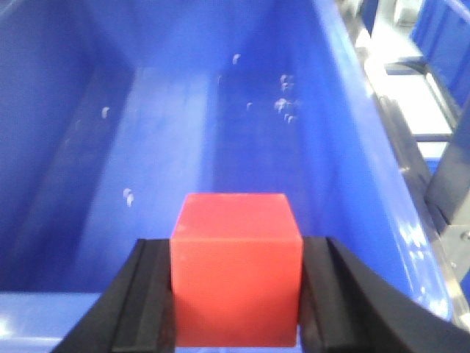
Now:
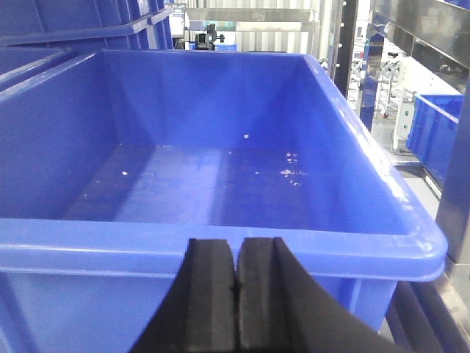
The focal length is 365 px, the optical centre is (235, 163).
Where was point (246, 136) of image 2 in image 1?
[236, 56]
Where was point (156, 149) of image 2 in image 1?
[136, 76]
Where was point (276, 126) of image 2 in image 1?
[270, 45]
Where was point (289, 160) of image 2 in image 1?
[284, 85]
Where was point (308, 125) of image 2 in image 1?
[306, 59]
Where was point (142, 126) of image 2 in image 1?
[118, 49]
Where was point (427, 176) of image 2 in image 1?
[429, 74]
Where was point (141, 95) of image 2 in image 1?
[111, 14]
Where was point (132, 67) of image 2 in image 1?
out of view
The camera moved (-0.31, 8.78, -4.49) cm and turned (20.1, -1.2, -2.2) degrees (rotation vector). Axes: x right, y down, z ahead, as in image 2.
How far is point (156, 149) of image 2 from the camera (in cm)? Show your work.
Same point in image 1: (136, 76)
Lens distortion: small
Without the rotation = (136, 76) rotated by (-20.1, 1.2, 2.2) degrees = (147, 202)
Disparity in y = 202 - 149 = 53 px
Pixels from centre = 202 - 163 = 39 px
Depth = (focal length · move down - pixels from centre · move ahead) / disparity = (365 · 8.78 - 39 · (-4.49)) / 53 = (3204.7 - (-175.11)) / 53 = 3379.81 / 53 = 63.8 cm
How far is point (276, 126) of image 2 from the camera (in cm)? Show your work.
Same point in image 1: (270, 45)
Lens distortion: small
Without the rotation = (270, 45) rotated by (-20.1, 1.2, 2.2) degrees = (278, 178)
Disparity in y = 178 - 126 = 52 px
Pixels from centre = 178 - 163 = 15 px
Depth = (focal length · move down - pixels from centre · move ahead) / disparity = (365 · 8.78 - 15 · (-4.49)) / 52 = (3204.7 - (-67.35)) / 52 = 3272.05 / 52 = 62.9 cm
